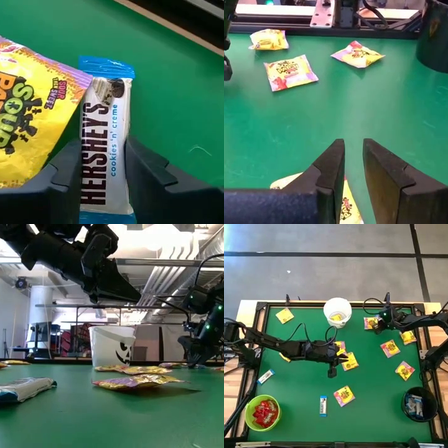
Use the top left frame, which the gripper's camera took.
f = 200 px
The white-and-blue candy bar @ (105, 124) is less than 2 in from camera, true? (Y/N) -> N
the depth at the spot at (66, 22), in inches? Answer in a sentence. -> Looking through the camera, the spot at (66, 22) is about 4.4 in away.
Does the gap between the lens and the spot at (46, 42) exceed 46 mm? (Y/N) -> Y
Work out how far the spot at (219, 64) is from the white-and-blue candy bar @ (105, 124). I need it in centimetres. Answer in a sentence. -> The segment joining the spot at (219, 64) and the white-and-blue candy bar @ (105, 124) has a length of 7.8 cm.
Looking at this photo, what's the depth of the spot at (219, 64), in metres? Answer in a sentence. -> The estimated depth of the spot at (219, 64) from the camera is 0.123 m.
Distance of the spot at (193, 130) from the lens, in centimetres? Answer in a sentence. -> The distance from the camera to the spot at (193, 130) is 11.3 cm.
